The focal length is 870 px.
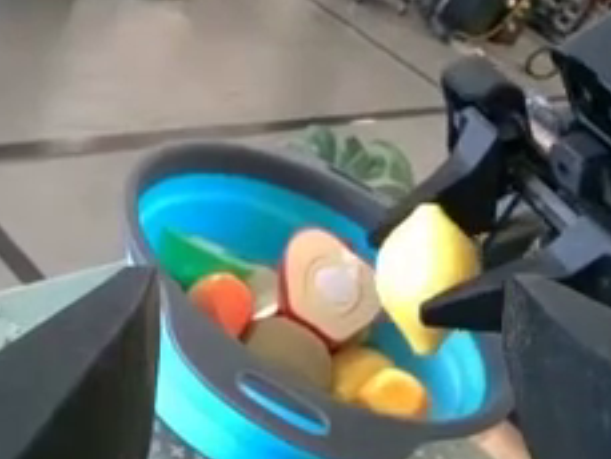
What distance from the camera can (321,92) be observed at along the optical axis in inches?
165.13

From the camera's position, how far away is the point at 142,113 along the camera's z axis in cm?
307.7

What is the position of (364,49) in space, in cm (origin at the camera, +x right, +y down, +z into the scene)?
(33.6, -105.9, 504.6)

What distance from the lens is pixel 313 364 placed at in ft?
1.262

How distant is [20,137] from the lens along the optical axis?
2.533 m

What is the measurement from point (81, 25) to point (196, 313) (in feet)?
11.125

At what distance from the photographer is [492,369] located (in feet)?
1.334

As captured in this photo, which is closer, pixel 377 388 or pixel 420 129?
pixel 377 388

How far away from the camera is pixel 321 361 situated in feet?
1.275

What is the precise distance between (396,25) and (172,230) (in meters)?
5.078

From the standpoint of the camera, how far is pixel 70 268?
2139 millimetres

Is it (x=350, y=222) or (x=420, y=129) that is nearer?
(x=350, y=222)

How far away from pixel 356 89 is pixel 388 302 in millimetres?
4177

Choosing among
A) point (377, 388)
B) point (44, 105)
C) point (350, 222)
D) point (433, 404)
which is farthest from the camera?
point (44, 105)

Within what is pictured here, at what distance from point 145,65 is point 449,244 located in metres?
3.225

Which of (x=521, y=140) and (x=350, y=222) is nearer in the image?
(x=521, y=140)

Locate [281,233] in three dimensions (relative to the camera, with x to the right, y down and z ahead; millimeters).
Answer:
(-14, 2, 467)

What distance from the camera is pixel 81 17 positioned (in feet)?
11.635

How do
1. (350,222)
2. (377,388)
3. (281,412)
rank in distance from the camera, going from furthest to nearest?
(350,222), (377,388), (281,412)

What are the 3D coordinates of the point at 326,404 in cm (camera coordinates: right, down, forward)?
(0.7, 6.0, 30.5)

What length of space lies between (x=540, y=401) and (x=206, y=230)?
1.153 feet

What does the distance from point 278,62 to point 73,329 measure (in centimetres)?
427.0

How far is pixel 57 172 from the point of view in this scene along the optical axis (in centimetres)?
248.1
